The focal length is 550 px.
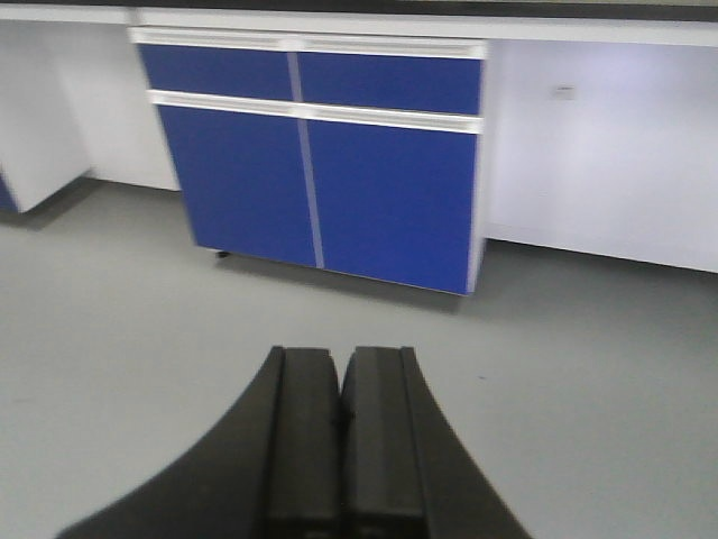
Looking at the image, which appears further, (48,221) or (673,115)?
(48,221)

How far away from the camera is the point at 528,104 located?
1.268 metres

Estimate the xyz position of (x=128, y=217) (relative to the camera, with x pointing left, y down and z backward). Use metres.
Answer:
(0.741, -0.094, -1.894)

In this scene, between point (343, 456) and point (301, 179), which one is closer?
point (343, 456)

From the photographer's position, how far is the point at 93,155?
1.869 m

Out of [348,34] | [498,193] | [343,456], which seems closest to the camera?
[343,456]

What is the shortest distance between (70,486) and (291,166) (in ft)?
2.511

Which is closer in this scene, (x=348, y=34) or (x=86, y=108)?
(x=348, y=34)

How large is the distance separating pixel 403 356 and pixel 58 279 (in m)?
1.748

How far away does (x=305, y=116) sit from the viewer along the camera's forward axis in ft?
3.577

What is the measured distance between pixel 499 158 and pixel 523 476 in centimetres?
68.9

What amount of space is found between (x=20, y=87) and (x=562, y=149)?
61.79 inches

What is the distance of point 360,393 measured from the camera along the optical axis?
0.333 ft

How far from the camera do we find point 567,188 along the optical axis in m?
1.327

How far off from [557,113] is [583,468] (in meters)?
0.752

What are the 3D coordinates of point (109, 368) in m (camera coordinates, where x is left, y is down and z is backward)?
(0.541, 0.284, -1.274)

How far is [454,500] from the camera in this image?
0.075m

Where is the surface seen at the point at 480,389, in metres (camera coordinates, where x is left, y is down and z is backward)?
(-0.311, 0.334, -1.287)

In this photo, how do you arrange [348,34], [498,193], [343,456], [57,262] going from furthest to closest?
[57,262] → [498,193] → [348,34] → [343,456]

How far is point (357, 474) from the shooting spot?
82 mm

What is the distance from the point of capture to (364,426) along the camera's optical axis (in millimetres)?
93

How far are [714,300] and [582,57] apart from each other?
656 mm

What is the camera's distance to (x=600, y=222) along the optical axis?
131.3cm
